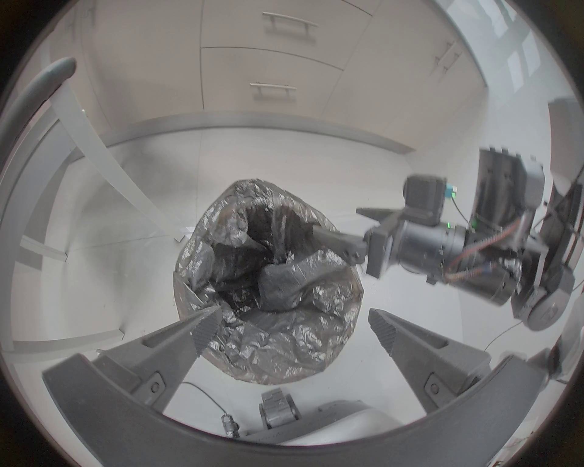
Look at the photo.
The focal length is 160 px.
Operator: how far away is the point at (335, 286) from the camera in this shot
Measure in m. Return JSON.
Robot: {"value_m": 0.201}
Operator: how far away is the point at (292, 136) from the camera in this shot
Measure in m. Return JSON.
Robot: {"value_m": 0.646}
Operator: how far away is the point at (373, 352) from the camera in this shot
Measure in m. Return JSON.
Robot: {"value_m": 0.417}
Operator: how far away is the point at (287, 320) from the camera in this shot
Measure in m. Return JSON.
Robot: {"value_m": 0.180}
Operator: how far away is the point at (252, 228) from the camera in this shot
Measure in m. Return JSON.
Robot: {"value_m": 0.228}
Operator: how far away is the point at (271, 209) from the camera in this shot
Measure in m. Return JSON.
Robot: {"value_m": 0.212}
